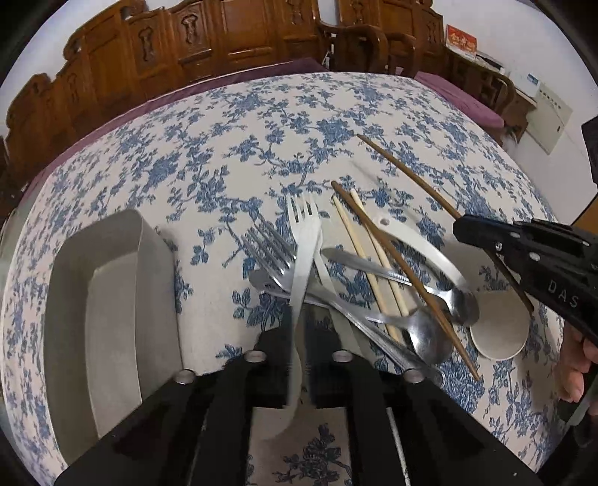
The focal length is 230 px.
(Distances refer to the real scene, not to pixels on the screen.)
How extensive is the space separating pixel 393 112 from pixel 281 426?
42.5 centimetres

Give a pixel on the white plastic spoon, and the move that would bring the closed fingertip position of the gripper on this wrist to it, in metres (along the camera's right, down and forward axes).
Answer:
(304,258), offset (0.004, -0.032, 0.038)

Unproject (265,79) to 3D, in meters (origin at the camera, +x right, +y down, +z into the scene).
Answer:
(-0.072, -0.381, 0.390)

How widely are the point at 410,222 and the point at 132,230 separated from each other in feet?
0.793

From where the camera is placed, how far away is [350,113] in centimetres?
29.3

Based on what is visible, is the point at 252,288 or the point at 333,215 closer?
the point at 252,288

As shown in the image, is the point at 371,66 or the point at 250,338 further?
the point at 371,66

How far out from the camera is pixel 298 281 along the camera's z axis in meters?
0.159

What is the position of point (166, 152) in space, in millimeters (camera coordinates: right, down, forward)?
(-186, -143, 263)

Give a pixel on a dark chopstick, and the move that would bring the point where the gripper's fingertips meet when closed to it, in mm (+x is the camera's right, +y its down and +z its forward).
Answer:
[412, 276], offset (85, -18, 26)

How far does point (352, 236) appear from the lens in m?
0.183

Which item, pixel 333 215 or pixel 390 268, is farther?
pixel 333 215

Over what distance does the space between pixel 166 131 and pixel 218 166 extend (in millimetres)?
177

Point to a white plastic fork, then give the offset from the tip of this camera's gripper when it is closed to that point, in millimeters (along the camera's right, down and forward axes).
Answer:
(303,217), offset (4, -66, 63)

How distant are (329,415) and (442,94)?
3.344 feet

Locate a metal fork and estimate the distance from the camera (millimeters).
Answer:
(267, 249), 181 millimeters

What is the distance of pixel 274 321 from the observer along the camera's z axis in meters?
0.153

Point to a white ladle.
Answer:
(497, 325)

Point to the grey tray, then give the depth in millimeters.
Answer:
[108, 299], 154 millimeters

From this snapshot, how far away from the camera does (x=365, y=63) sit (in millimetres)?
512

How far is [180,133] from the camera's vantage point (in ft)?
0.942

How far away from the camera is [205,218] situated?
0.198 metres

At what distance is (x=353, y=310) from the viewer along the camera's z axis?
14.5cm
